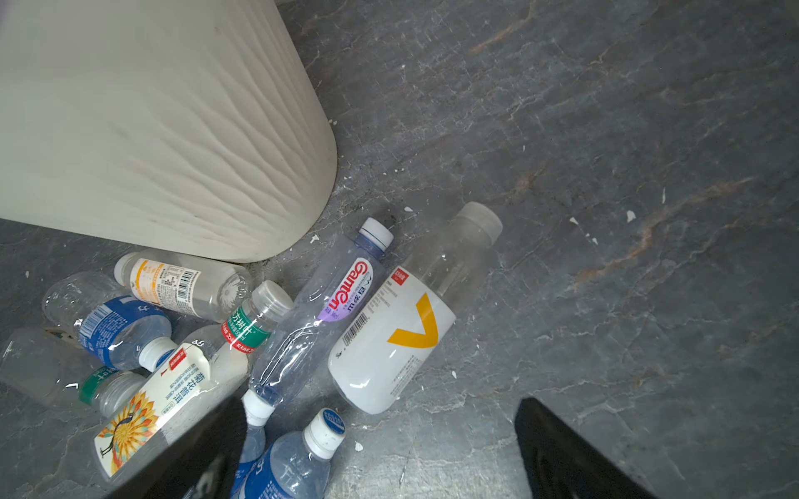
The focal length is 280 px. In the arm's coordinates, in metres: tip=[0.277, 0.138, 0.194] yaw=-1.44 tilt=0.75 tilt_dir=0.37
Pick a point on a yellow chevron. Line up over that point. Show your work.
Yellow chevron: pixel (396, 338)
Where the gripper would land: (416, 363)
Offset right in the image ≈ -0.013 m
Offset up in the image ≈ 0.018 m
Image right, in the arm's axes = (cos(yaw), sin(yaw)) = (cos(-1.44), sin(-1.44)) = (0.130, -0.991)
Image up, in the arm's axes = (-sin(yaw), cos(yaw)) = (0.991, 0.130)
Move = offset right · image right + offset up · image up = -0.013 · (0.130, -0.991) + 0.018 · (0.991, 0.130) = (0.016, 0.015) m
New position = tip + move = (0.277, 0.138) + (0.016, 0.015) = (0.293, 0.153) m
Length of the move = √(0.016² + 0.015²) = 0.022 m
Already lined up (within 0.02 m)? 0.022 ≥ 0.02, so no
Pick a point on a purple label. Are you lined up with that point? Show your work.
Purple label: pixel (333, 311)
Where the gripper would land: (416, 363)
Offset right in the image ≈ -0.073 m
Offset up in the image ≈ 0.039 m
Image right, in the arm's axes = (cos(yaw), sin(yaw)) = (cos(-1.44), sin(-1.44)) = (0.130, -0.991)
Image up, in the arm's axes = (-sin(yaw), cos(yaw)) = (0.991, 0.130)
Move = offset right · image right + offset up · image up = -0.073 · (0.130, -0.991) + 0.039 · (0.991, 0.130) = (0.029, 0.077) m
New position = tip + move = (0.277, 0.138) + (0.029, 0.077) = (0.306, 0.215) m
Length of the move = √(0.029² + 0.077²) = 0.082 m
Lined up (within 0.02 m)? 0.082 ≥ 0.02, so no
